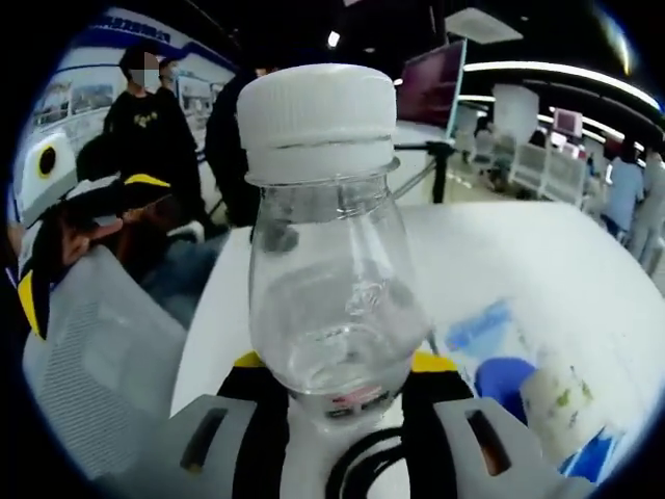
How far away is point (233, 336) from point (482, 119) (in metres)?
5.199

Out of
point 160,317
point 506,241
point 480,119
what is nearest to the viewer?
point 160,317

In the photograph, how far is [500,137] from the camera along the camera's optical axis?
2366mm

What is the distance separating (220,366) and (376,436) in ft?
0.537

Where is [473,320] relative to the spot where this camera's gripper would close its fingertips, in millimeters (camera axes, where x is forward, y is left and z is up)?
(68, -125, -14)

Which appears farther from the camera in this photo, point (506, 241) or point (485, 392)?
point (506, 241)

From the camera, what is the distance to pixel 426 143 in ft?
1.204

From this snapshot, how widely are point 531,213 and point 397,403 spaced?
598 mm

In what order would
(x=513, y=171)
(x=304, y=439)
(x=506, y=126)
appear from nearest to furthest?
(x=304, y=439) < (x=513, y=171) < (x=506, y=126)

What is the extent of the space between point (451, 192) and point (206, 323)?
297.1cm

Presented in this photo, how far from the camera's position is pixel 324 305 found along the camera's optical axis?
0.058m

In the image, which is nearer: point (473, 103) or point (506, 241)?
point (506, 241)

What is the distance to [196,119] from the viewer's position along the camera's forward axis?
73.00 inches

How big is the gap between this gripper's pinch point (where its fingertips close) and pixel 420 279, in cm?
17.4

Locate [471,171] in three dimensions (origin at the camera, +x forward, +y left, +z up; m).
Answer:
(3.178, -2.218, 1.444)

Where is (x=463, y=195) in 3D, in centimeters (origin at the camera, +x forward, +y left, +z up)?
(250.1, -156.8, 75.8)

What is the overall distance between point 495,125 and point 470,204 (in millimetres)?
4570

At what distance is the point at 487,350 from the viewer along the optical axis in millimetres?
171

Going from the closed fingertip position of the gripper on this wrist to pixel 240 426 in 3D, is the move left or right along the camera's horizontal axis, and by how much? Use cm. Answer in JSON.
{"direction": "left", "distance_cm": 4.0}

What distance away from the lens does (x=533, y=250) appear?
0.307 meters

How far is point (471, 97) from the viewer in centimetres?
332.7

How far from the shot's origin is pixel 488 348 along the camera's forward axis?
17.2cm

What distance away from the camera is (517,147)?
1.689m

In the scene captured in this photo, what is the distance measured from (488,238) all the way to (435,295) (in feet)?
0.651

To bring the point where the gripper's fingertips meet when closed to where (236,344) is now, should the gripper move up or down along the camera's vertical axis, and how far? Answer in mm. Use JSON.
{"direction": "down", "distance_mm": 43}

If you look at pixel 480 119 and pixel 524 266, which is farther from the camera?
pixel 480 119

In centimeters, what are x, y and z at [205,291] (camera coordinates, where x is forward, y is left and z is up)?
(27.4, 20.1, -5.5)
